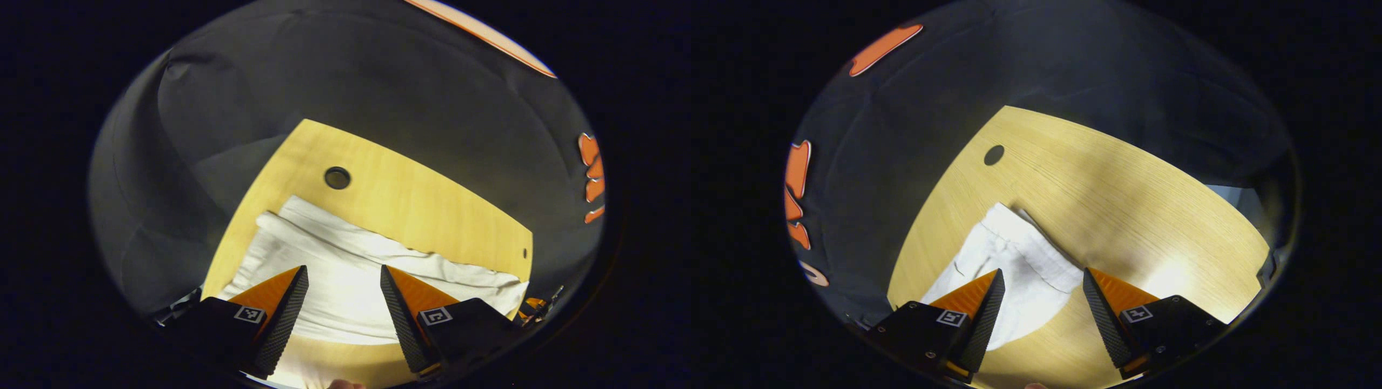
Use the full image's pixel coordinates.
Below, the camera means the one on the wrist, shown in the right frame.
Depth of the surface at <941, 209> from the viewer? That's 14.9 inches.
what's the real distance the surface at <1033, 286> to the surface at <927, 104> Approximately 16.1 inches.
Which one is closer to the lens, the surface at <1148, 168> or the surface at <1172, 193>, in this image? I'd say the surface at <1172, 193>.
checking depth order, the surface at <1075, 291> or the surface at <953, 176> nearer the camera? The nearer one is the surface at <1075, 291>.
